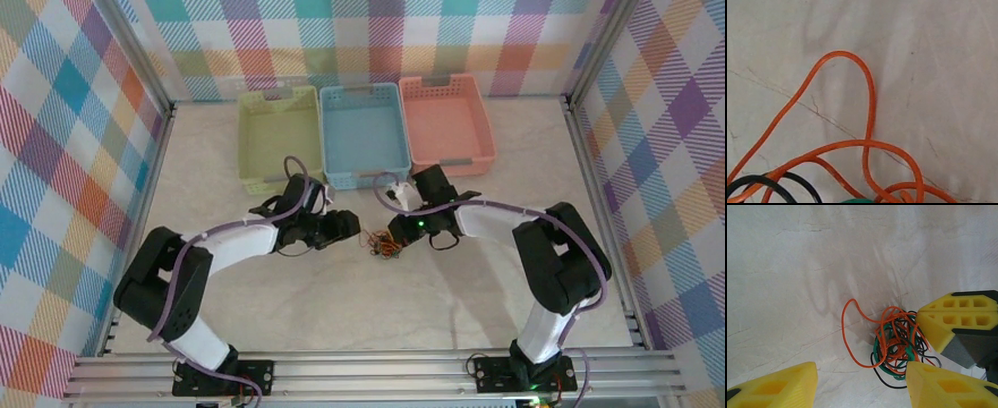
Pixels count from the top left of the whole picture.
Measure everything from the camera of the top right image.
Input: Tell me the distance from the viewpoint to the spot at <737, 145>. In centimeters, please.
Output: Its depth is about 16.6 centimeters.
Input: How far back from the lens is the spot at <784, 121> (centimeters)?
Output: The depth is 15.6 centimeters.
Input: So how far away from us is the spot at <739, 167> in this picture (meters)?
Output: Depth: 0.162 meters.
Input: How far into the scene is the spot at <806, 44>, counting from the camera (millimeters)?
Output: Its depth is about 155 millimeters.
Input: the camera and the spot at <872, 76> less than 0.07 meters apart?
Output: No
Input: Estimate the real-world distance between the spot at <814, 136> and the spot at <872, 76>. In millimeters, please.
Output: That's roughly 30 millimeters.
